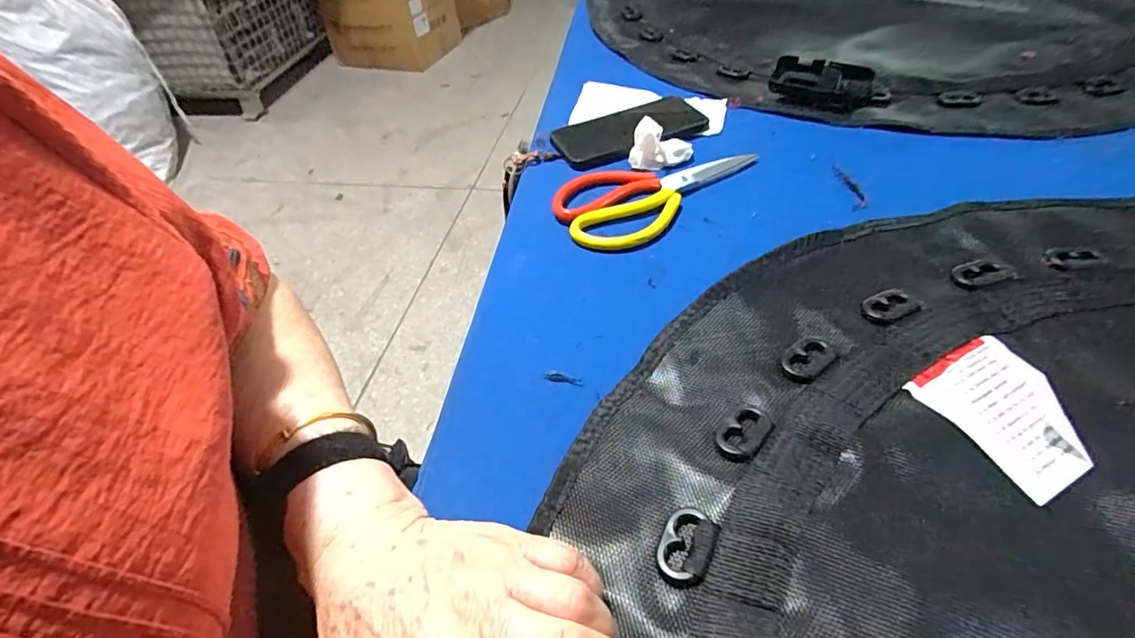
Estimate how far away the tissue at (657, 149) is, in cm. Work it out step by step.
Endpoints: (629, 151), (693, 151)
Actual size ≈ 6.4 cm
Apparent size = 693 - 629 = 64 px
Focal length ≈ 530 px
Depth = focal length · actual size / apparent size = 530 · 6.4 / 64 = 53.0 cm
